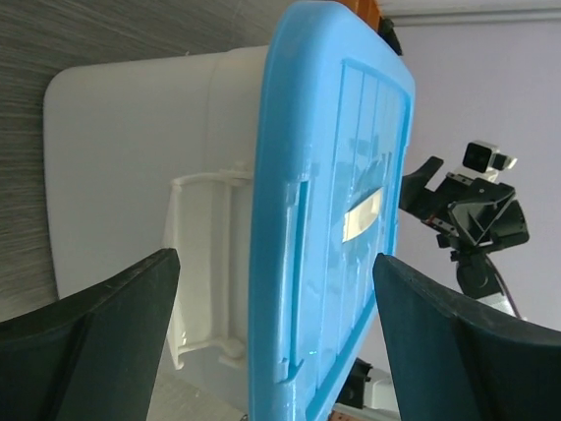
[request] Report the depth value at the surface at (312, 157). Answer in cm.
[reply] 15.7cm
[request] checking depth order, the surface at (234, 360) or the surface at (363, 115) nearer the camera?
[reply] the surface at (234, 360)
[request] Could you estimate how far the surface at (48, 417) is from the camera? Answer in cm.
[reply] 6.9cm
